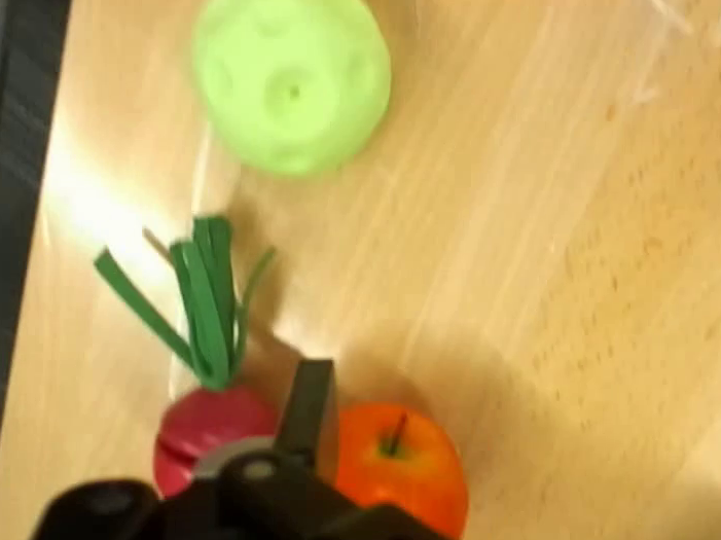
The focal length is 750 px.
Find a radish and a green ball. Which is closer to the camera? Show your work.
Radish: pixel (220, 415), depth ≈ 29.2 cm
Green ball: pixel (289, 49), depth ≈ 23.5 cm
Comparison: 23.5 < 29.2
Closer to the camera: green ball
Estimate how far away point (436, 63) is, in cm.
27.5
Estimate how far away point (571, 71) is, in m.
0.270
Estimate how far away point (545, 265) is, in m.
0.295
